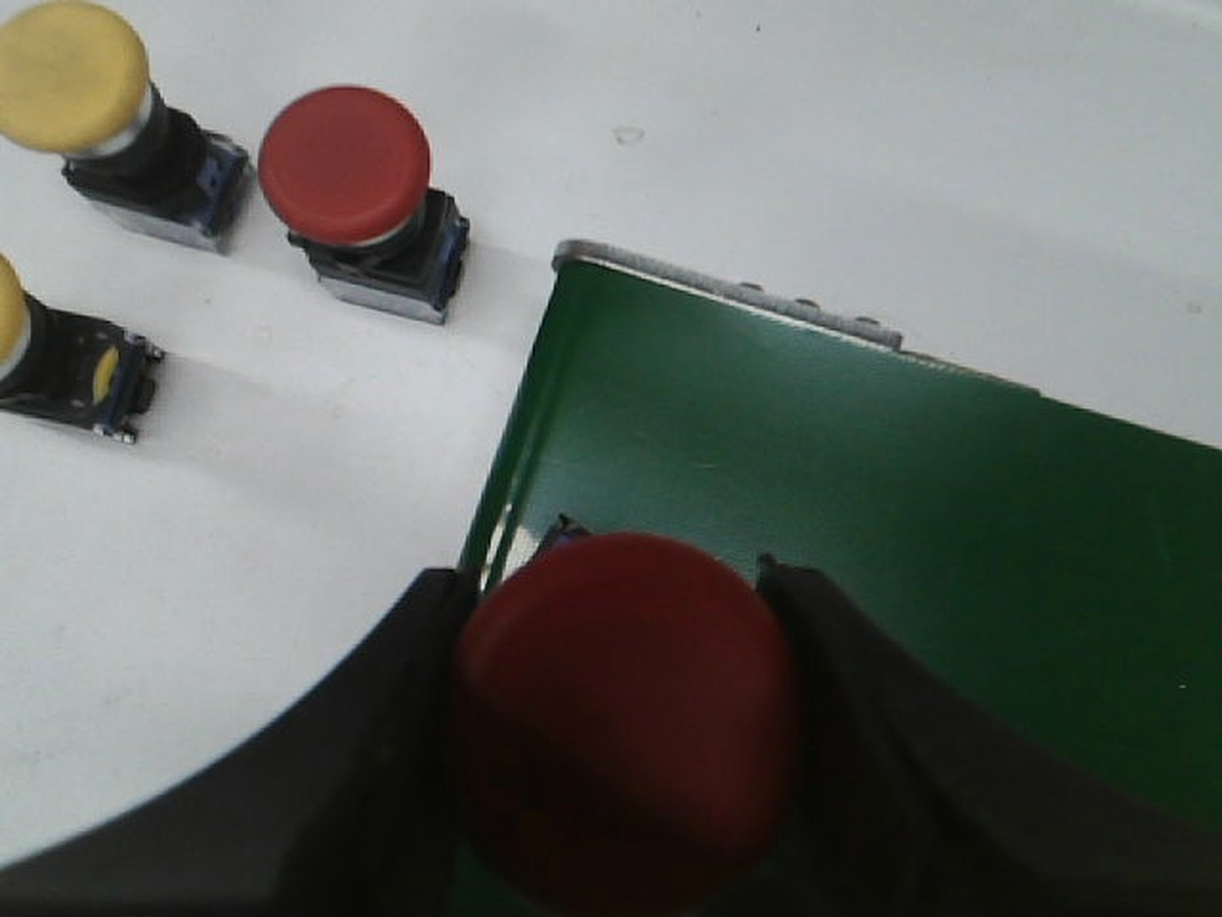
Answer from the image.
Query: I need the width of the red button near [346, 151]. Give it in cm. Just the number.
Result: 4
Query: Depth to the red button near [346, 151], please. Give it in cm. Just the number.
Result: 21
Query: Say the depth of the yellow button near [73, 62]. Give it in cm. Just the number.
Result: 21
